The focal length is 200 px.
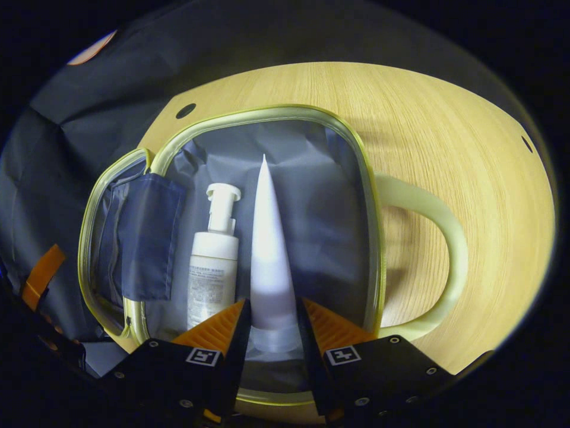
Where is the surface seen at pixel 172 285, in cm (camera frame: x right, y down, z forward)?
(-13.2, 9.4, 18.9)

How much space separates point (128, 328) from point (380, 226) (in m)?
0.267

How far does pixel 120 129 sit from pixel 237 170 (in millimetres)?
494

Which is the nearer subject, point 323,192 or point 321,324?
point 321,324

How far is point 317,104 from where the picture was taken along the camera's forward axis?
0.820ft

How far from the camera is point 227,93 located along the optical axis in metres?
0.326

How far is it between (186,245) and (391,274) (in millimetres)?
226

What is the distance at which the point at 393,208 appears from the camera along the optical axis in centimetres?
17.8

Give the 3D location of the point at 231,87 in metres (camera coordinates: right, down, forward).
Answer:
(-0.105, -0.317, 0.330)

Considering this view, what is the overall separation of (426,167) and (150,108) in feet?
2.095

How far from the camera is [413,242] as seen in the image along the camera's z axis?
0.538ft

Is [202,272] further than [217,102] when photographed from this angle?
No

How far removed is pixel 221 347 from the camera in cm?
6.6

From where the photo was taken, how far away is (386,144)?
203 mm

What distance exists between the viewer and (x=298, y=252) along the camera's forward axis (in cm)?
17.9

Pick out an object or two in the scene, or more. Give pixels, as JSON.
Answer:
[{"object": "open suitcase", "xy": [363, 196]}, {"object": "white tube", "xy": [268, 249]}, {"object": "pump bottle", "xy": [214, 261]}]

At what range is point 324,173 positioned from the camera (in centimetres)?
19.7

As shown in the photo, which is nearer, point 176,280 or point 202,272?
point 202,272
